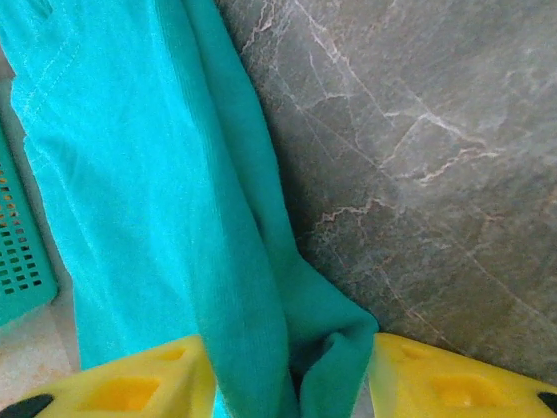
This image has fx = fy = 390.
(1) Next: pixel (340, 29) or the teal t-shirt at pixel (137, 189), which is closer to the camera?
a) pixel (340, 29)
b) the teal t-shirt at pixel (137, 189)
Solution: a) pixel (340, 29)
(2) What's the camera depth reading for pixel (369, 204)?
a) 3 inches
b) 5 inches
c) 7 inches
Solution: a) 3 inches
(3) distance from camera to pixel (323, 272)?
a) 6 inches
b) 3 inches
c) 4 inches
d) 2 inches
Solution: c) 4 inches
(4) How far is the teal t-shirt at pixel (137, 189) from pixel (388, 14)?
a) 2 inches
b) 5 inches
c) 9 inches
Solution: b) 5 inches
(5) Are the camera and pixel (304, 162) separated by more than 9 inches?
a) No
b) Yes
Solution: a) No
